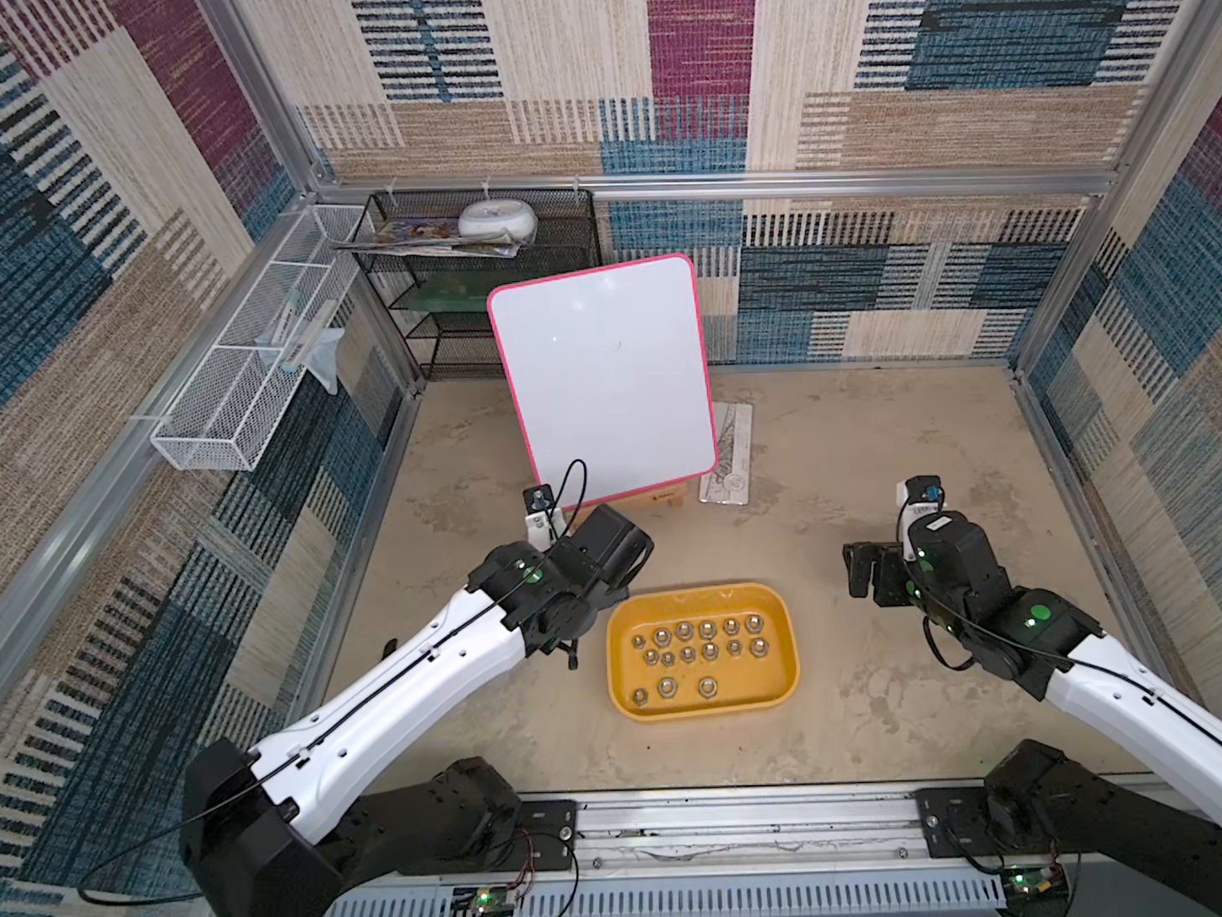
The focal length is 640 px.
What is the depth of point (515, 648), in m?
0.503
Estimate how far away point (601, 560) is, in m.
0.581
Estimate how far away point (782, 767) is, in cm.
80.1
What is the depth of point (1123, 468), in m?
0.994
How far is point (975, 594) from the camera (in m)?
0.585
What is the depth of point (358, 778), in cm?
42.9
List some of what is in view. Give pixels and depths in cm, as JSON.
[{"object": "yellow plastic storage box", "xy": [709, 649], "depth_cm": 87.8}, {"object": "black wire shelf rack", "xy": [435, 257], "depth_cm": 81.6}, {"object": "white round device", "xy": [508, 219], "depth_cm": 90.1}, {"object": "white ruler package", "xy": [727, 482], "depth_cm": 105.6}, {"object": "magazine on shelf", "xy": [401, 238], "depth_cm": 92.5}]
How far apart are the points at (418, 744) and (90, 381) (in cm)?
47.8
